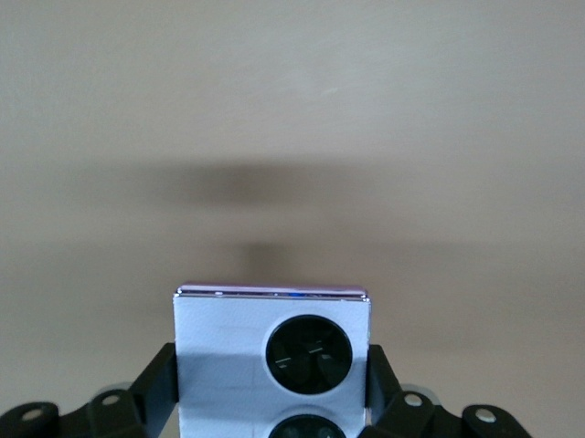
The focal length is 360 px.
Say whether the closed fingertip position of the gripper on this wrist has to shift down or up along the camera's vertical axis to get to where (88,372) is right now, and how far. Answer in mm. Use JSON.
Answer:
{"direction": "down", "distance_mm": 57}

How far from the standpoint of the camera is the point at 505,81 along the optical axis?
0.222 meters

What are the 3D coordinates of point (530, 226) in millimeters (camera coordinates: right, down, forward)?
(165, 3, 247)

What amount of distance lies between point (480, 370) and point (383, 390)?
0.683ft

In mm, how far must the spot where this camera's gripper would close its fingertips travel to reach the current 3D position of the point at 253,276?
97

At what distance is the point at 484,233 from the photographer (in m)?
0.248

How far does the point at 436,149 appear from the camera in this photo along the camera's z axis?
0.764 ft

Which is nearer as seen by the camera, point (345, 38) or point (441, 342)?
point (345, 38)

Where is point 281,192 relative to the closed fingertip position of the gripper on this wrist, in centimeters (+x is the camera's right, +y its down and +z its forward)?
(0.1, -8.3, 7.6)

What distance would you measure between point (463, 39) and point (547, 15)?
0.165 feet

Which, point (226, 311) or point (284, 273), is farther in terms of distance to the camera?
point (284, 273)

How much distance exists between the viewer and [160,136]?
23.0 cm

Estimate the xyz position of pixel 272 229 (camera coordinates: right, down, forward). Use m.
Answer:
(-0.016, 0.005, 0.247)

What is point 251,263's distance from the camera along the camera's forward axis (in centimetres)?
25.3

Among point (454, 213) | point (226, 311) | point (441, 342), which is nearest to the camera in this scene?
point (226, 311)

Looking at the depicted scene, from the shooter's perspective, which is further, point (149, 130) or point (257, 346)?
point (149, 130)

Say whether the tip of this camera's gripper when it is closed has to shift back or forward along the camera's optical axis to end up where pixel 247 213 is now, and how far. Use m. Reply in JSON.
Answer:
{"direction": "forward", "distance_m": 0.080}

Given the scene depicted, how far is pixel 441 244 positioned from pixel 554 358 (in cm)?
13.7

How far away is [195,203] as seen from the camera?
24.2 cm

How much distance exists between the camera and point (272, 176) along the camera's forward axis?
23.8cm

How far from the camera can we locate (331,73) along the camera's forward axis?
0.221 metres

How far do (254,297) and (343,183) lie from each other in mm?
133

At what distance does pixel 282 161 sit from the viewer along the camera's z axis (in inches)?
9.26

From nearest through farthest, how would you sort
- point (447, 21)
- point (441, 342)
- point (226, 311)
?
point (226, 311)
point (447, 21)
point (441, 342)

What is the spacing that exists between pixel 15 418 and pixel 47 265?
7.39 inches

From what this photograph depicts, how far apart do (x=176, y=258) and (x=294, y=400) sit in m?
0.153

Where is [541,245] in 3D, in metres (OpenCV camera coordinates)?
(0.176, 0.016, 0.250)
